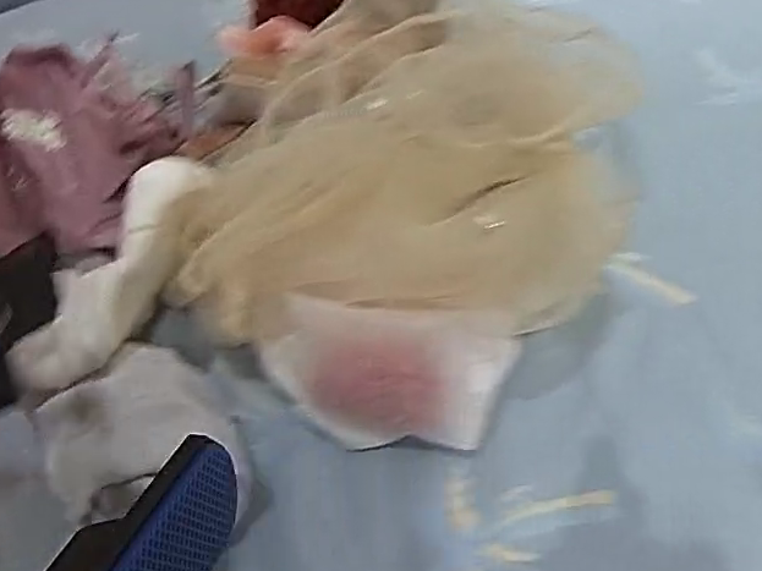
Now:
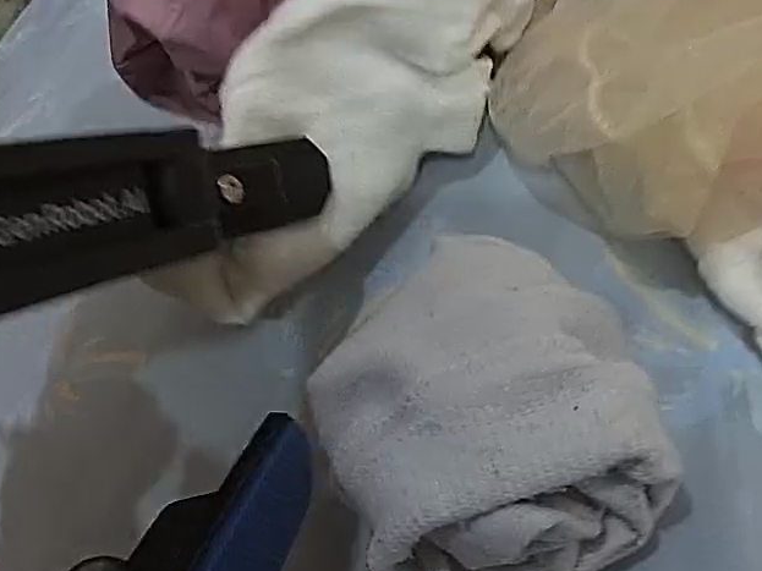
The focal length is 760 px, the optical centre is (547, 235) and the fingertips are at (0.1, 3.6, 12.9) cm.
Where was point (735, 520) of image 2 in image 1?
[290, 521]
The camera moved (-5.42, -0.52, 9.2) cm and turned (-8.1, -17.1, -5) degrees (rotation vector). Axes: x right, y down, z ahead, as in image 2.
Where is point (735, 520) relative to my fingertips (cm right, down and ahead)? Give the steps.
Match in image 1: (290, 521)
Lens distortion: too large to triangulate
Depth by eye ~ 13.6 cm
Right of the camera ~ 3.6 cm
Down from the camera ~ 5.5 cm
From the fingertips = (right, down, depth) - fingertips = (3.6, 5.5, 13.6) - (0.1, 3.6, 12.9) = (3.5, 1.9, 0.7) cm
Between the fingers? no
